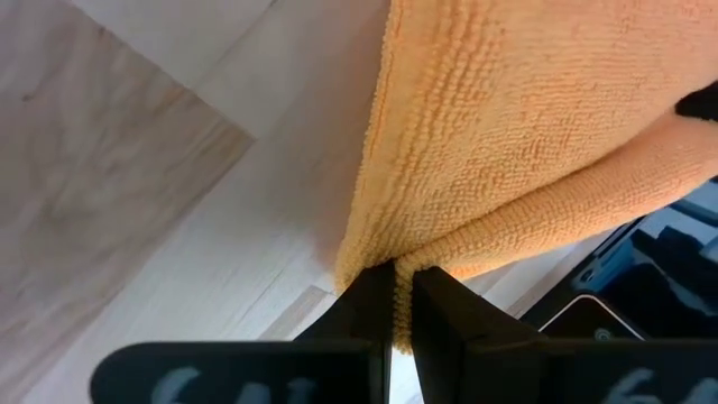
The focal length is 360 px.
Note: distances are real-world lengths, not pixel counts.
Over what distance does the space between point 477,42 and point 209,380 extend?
85mm

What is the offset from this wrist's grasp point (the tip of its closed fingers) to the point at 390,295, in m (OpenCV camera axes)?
(-0.004, 0.001, -0.030)

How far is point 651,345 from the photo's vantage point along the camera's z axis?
35 mm

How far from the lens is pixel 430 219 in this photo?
0.10m

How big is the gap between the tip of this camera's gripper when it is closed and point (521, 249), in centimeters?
4.3

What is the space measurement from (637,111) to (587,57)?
41 millimetres

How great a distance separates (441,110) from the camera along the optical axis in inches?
3.51

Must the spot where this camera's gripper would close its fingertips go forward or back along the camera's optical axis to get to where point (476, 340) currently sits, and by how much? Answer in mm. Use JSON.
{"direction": "back", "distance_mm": 52}

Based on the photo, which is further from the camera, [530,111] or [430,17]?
[530,111]

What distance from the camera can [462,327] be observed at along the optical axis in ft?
0.20

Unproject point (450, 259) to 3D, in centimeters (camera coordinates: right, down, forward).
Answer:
(2.6, 1.6, 10.6)

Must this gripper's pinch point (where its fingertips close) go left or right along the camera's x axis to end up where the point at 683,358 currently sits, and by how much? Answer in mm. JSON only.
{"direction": "right", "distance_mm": 21}

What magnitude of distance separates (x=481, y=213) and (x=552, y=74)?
0.04 meters

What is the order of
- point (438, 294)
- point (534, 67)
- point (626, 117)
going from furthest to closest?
1. point (626, 117)
2. point (534, 67)
3. point (438, 294)

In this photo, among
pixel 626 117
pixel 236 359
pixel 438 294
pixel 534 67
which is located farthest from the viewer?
pixel 626 117

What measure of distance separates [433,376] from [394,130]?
56 mm

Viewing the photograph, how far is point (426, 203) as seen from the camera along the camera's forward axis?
0.10m

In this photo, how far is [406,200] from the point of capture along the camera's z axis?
97mm

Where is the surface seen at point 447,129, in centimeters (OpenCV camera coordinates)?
(2.2, -2.0, 9.3)

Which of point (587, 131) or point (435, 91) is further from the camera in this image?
point (587, 131)

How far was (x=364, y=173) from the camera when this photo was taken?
93mm

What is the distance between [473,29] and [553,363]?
74 mm

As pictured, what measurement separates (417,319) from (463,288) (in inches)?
0.56

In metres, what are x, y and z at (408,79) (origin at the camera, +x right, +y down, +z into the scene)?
(0.011, -0.029, 0.084)

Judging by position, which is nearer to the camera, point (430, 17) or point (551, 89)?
point (430, 17)

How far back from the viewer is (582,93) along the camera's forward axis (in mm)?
113

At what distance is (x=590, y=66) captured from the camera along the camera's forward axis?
10.9cm
